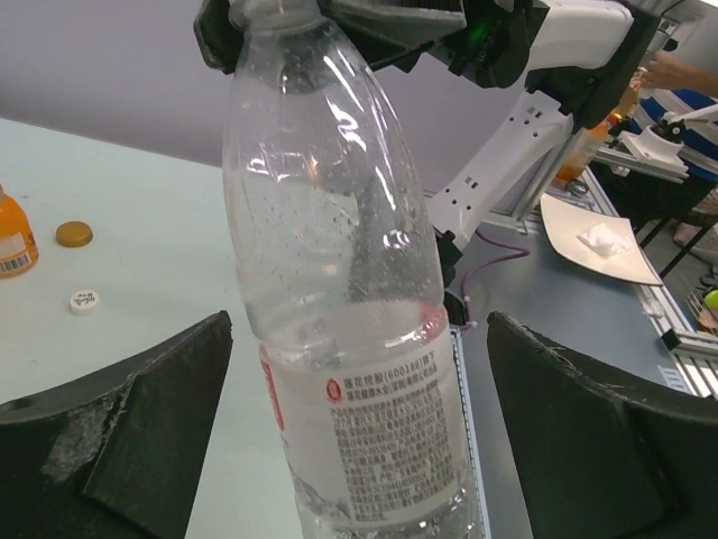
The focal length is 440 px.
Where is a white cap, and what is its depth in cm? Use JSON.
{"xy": [83, 302], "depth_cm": 49.9}
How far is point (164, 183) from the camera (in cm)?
68.6
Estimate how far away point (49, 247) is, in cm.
54.8
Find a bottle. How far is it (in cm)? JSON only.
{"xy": [340, 274], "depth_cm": 12.0}
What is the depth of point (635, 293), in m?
0.81
